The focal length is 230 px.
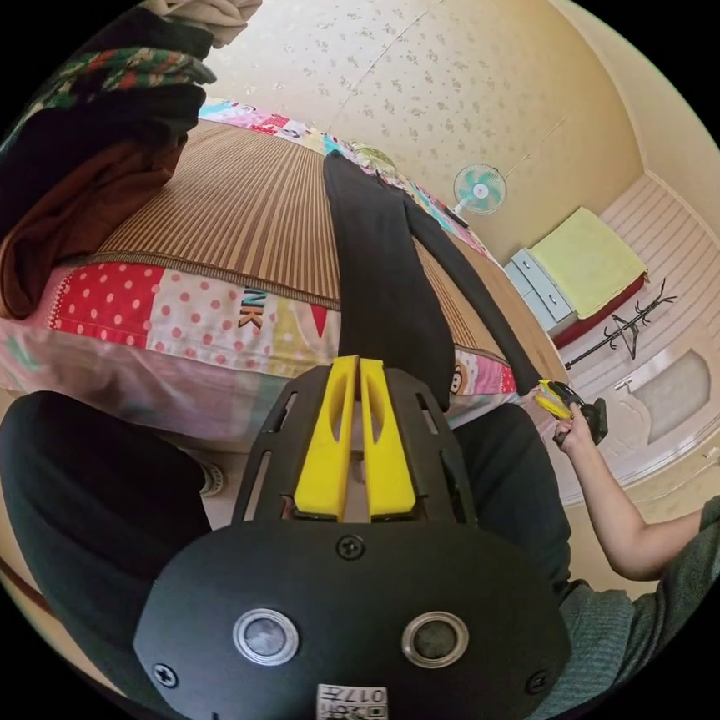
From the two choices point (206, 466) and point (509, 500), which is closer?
point (509, 500)

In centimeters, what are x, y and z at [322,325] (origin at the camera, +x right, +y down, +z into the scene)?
(-5.6, -5.1, 34.8)

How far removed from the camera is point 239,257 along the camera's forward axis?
1.038ft

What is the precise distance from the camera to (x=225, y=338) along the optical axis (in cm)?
27.7

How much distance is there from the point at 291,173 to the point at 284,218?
0.359 metres

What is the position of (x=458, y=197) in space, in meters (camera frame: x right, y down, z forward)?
(0.968, -1.618, 1.896)

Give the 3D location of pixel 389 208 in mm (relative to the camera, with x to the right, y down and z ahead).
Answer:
(111, -582, 800)

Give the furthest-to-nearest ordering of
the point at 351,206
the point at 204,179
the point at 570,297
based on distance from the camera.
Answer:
the point at 570,297 > the point at 351,206 > the point at 204,179

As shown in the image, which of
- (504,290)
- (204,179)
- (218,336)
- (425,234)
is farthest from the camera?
(504,290)

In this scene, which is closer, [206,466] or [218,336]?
[218,336]

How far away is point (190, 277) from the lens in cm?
25.9

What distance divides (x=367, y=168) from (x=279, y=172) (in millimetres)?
1175

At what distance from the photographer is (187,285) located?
25.3 centimetres

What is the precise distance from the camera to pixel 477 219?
7.768 ft

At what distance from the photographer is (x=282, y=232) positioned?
40.4 cm

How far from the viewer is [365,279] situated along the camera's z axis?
0.455 meters

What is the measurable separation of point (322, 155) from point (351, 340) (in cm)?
118.8

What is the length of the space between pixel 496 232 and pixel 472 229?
0.419 meters

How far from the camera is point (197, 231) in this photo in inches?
11.63

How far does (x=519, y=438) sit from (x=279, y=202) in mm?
842

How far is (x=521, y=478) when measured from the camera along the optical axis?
1.422 ft

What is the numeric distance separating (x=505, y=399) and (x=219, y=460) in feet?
3.758

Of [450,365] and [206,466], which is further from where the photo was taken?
[206,466]
